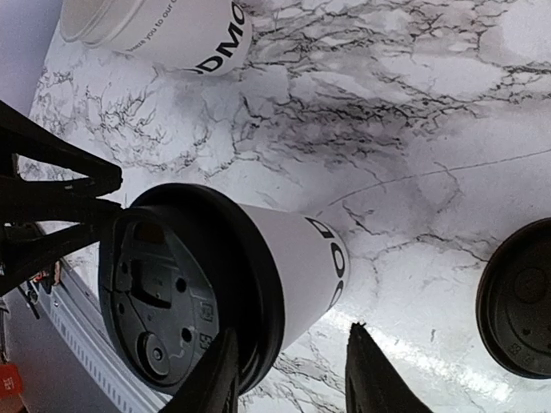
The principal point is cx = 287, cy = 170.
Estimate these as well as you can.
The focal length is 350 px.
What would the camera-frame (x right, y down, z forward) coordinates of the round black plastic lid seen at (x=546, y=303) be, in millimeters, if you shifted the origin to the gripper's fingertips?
(125, 13, 34)

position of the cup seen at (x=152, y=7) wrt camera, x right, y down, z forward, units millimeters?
(-76, -91, 169)

